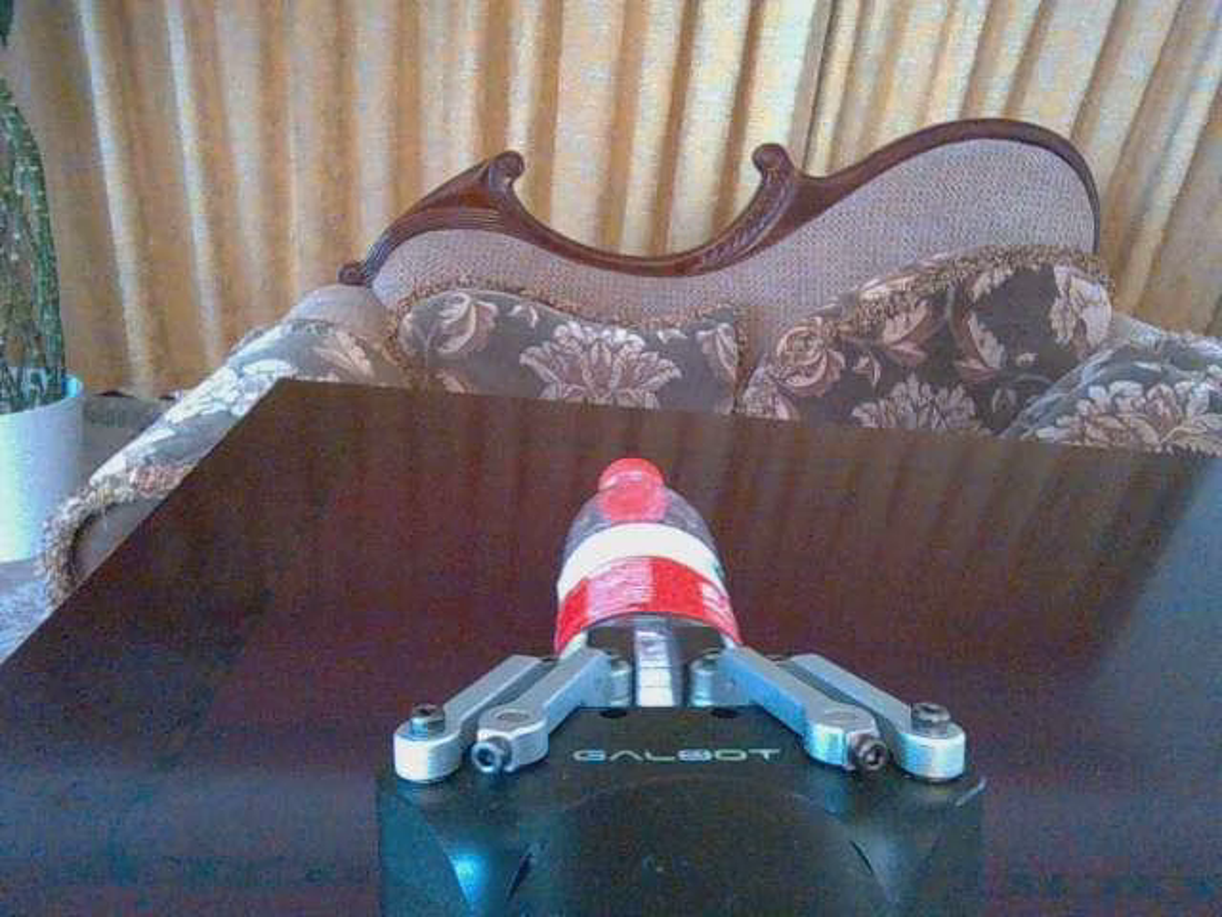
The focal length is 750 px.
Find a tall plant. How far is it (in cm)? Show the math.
Position in the image: (31, 333)
Edge pixels: (32, 138), (32, 405)
Size in pixels = 405 − 138 = 267 px
Real size ≈ 52.6 cm
Distance = focal length × real size / size in pixels = 750 × 52.6 / 267 = 147.8 cm
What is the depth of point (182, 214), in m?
2.040
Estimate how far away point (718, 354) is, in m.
1.544
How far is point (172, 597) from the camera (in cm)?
32.3
